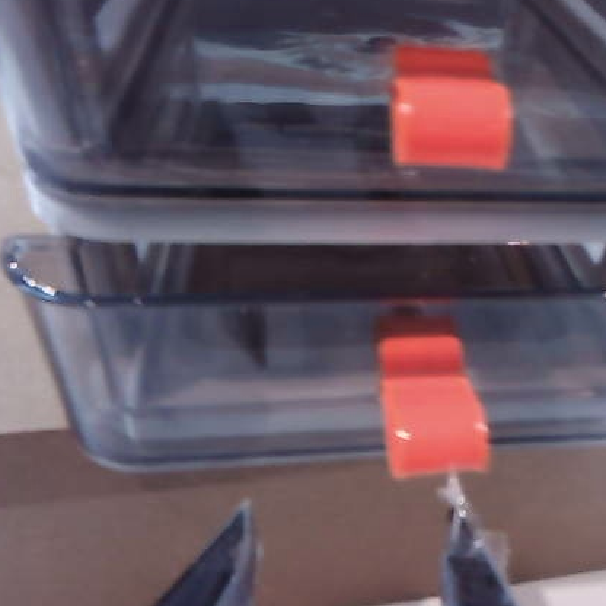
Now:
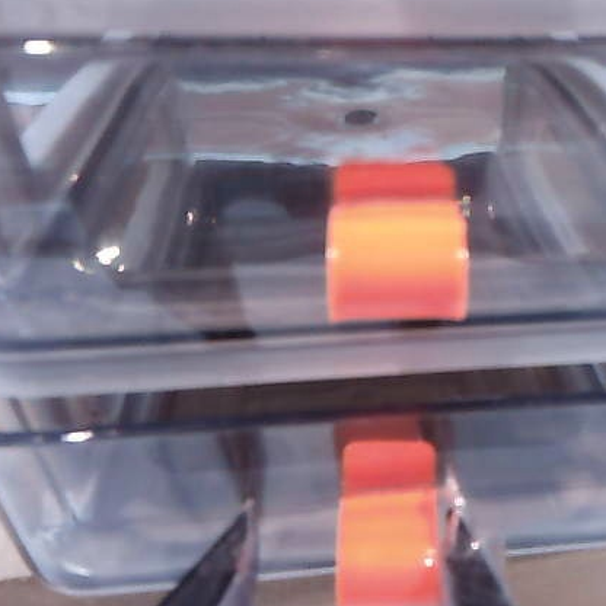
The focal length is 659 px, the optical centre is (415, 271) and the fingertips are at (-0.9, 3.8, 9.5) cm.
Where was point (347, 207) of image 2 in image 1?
[407, 78]
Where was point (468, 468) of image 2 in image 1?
[480, 357]
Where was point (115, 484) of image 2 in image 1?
[162, 356]
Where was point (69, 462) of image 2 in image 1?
[119, 330]
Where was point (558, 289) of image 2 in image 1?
[567, 170]
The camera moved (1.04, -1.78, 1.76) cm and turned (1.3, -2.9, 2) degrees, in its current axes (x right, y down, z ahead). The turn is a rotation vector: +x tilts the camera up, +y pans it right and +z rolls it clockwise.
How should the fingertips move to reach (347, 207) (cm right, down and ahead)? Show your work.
Same point in image 1: (407, 78)
Lens distortion: small
Corrected for the turn = (407, 78) rotated by (-1.3, 2.9, -2) degrees = (434, 94)
Shift in y = 94 − 207 = -113 px
Pixels from centre = 94 − 271 = -177 px
Depth = (focal length × move down − pixels from centre × move ahead) ÷ shift = (659 × (-1.78) − (-177) × 1.76) ÷ (-113) = (-1173.02 − (-311.52)) ÷ (-113) = -861.5 ÷ (-113) = 7.6 cm
Right of the camera = (x − centre x) × depth ÷ focal length = (347 − 415) × 7.6 ÷ 659 = -0.8 cm
Down from the camera = (y − centre y) × depth ÷ focal length = (207 − 271) × 7.6 ÷ 659 = -0.7 cm
Offset = (right, down, depth) − fingertips = (-0.8, -0.7, 7.6) − (-0.9, 3.8, 9.5) = (0.1, -4.5, -1.9) cm
Between the fingers? no
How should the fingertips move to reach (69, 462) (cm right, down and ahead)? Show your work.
Same point in image 1: (119, 330)
Lens distortion: small
Corrected for the turn = (119, 330) rotated by (-1.3, 2.9, -2) degrees = (160, 353)
Shift in y = 353 − 462 = -109 px
Pixels from centre = 353 − 271 = 82 px
Depth = (focal length × move down − pixels from centre × move ahead) ÷ shift = (659 × (-1.78) − 82 × 1.76) ÷ (-109) = (-1173.02 − 144.32) ÷ (-109) = -1317.34 ÷ (-109) = 12.1 cm
Right of the camera = (x − centre x) × depth ÷ focal length = (69 − 415) × 12.1 ÷ 659 = -6.4 cm
Down from the camera = (y − centre y) × depth ÷ focal length = (462 − 271) × 12.1 ÷ 659 = 3.5 cm
Offset = (right, down, depth) − fingertips = (-6.4, 3.5, 12.1) − (-0.9, 3.8, 9.5) = (-5.5, -0.3, 2.6) cm
Between the fingers? no
